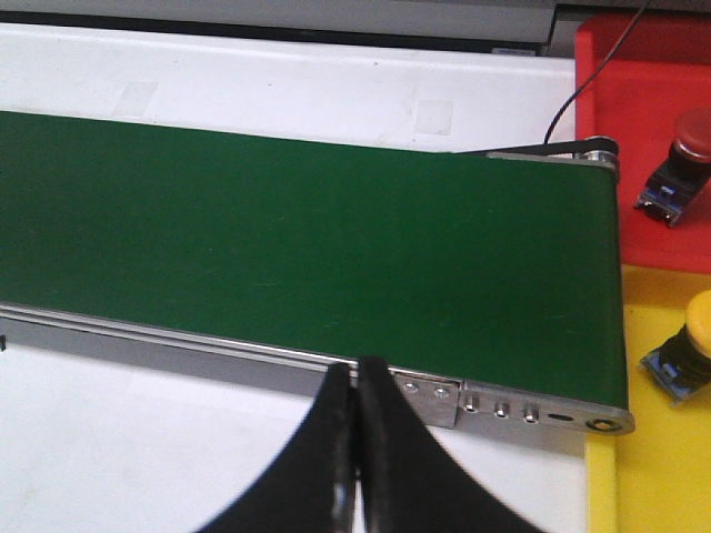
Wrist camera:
Prompt: Which of these two is further from the camera: point 19,83, point 126,392?
Response: point 19,83

Prompt: Seen from the camera, which is farther off, point 383,327 or point 157,412?
Response: point 157,412

Prompt: Depth of point 512,476 from the viewer? No need to be exact.
Response: 305 mm

Prompt: Is it more than 200 mm from the camera to point 114,502?
Response: yes

Prompt: What's the camera's distance to point 249,290? No need to be exact.
Response: 306 mm

